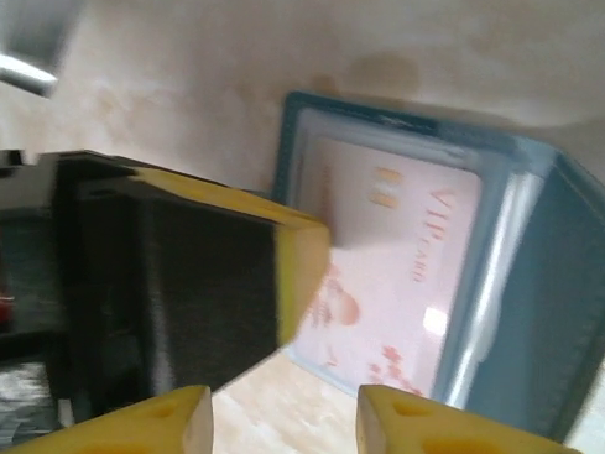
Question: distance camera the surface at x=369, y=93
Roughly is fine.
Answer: 6 in

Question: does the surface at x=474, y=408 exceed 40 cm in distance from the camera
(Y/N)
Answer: N

